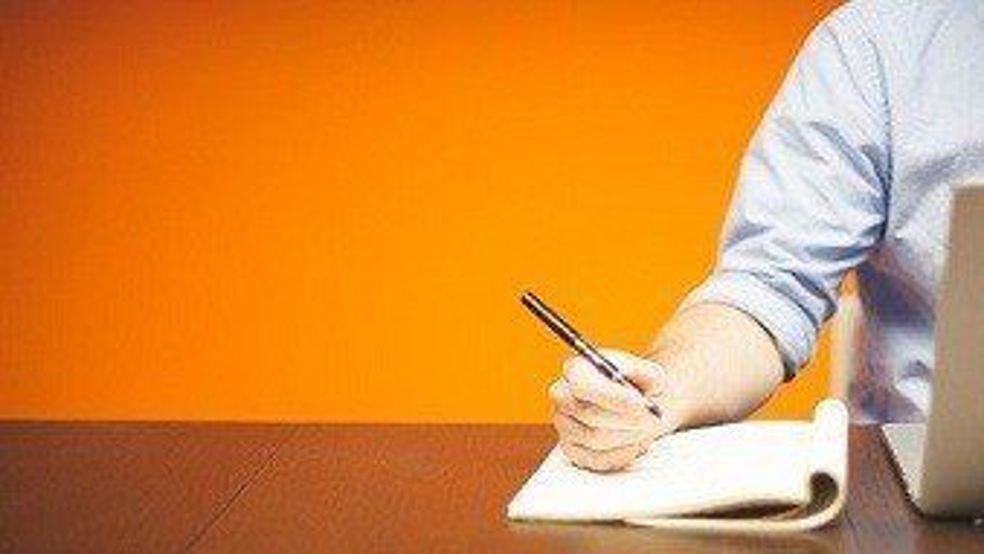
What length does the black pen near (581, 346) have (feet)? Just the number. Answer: 0.4
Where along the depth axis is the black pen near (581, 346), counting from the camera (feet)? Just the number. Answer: 4.9
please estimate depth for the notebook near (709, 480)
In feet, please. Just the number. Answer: 4.6
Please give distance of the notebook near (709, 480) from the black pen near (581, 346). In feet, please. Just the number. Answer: 0.5
